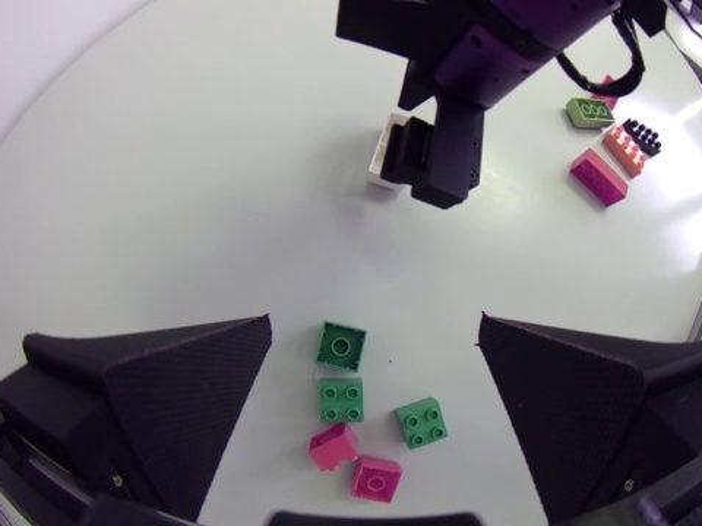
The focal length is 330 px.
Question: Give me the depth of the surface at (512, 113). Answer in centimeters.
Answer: 29.4 centimeters.

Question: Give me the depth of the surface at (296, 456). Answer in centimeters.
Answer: 23.3 centimeters.

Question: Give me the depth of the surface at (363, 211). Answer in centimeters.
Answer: 27.0 centimeters.

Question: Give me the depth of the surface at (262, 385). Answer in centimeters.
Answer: 24.3 centimeters.

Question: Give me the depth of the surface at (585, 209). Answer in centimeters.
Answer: 27.7 centimeters.

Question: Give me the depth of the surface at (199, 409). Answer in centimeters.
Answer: 7.0 centimeters.

